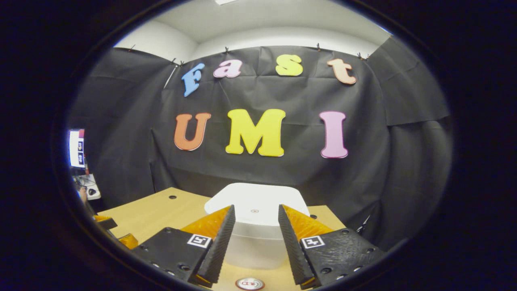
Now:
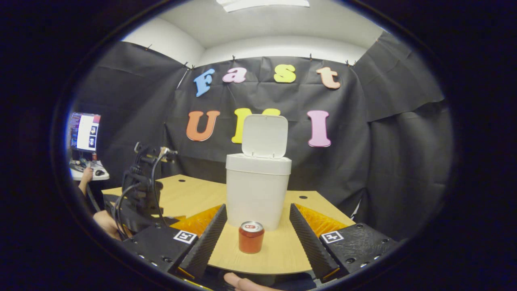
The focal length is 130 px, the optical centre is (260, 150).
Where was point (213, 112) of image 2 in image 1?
[202, 115]
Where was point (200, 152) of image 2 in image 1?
[190, 163]
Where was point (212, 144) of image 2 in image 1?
[203, 154]
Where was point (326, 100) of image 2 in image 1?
[342, 98]
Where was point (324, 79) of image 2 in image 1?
[337, 72]
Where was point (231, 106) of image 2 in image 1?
[224, 107]
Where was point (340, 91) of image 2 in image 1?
[357, 88]
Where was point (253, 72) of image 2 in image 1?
[249, 64]
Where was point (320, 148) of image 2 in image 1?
[334, 159]
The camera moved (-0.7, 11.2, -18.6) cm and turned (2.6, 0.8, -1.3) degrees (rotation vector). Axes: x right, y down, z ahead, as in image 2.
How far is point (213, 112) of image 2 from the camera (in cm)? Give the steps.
Same point in image 1: (202, 115)
Lens distortion: too large to triangulate
Depth by eye ~ 100.3 cm
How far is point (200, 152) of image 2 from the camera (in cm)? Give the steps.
Same point in image 1: (190, 163)
Lens distortion: too large to triangulate
Depth by eye ~ 97.6 cm
